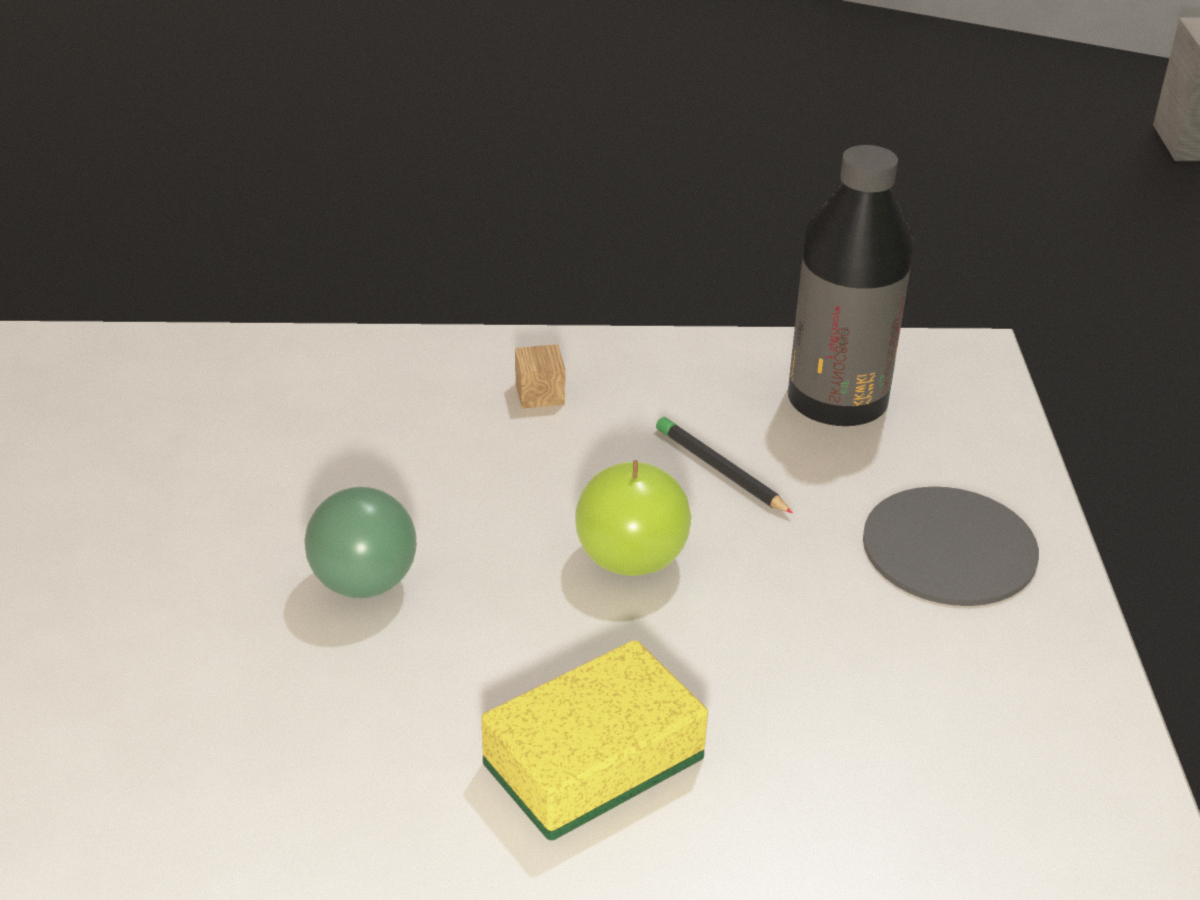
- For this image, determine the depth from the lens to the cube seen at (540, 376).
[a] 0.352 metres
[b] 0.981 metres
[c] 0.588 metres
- [b]
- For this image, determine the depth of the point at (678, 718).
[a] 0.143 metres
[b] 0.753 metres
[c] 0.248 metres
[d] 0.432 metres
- [b]
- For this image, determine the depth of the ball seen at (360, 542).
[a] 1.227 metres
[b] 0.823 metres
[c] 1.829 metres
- [b]
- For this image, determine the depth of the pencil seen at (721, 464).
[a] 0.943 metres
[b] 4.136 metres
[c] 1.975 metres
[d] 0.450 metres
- [a]
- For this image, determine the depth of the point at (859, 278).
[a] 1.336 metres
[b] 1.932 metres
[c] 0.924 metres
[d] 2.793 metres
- [c]
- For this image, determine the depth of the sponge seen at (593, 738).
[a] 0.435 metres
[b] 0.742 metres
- [b]
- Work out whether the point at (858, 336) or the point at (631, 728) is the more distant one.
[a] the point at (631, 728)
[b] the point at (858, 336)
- [b]
